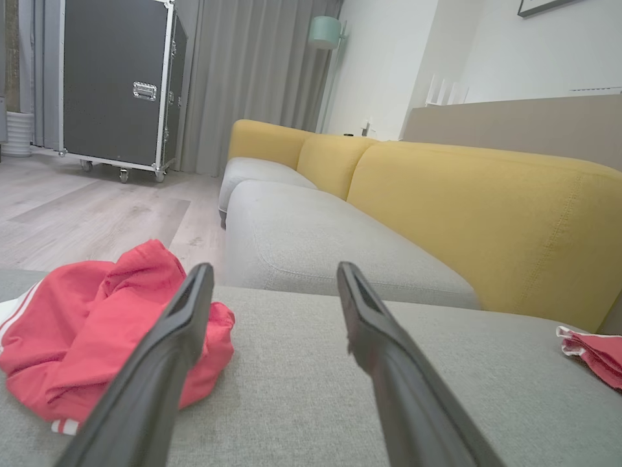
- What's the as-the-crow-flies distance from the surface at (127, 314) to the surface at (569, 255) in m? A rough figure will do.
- 0.9 m
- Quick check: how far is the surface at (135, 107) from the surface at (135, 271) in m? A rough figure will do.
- 2.4 m
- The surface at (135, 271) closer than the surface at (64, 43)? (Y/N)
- Y
